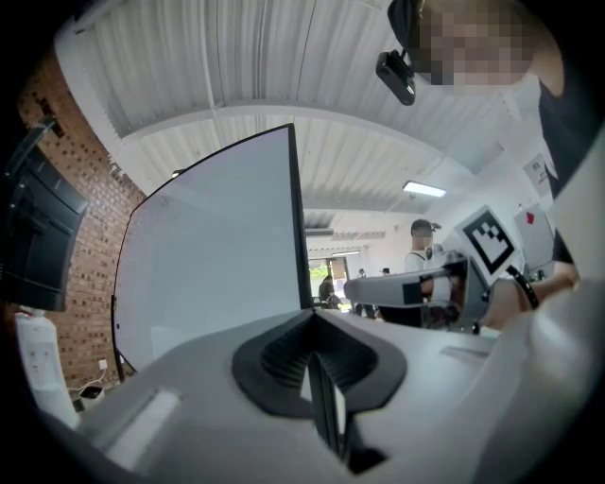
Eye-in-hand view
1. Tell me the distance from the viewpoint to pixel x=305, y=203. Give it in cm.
Roughly 251.5 cm
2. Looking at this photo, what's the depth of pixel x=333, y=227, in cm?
Roughly 373.2 cm
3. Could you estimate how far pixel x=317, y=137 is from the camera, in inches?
Roughly 56.7 in
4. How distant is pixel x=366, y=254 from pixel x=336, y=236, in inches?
Roughly 58.8 in
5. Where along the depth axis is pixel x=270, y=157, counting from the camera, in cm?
Roughly 36.5 cm
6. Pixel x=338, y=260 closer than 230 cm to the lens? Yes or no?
No
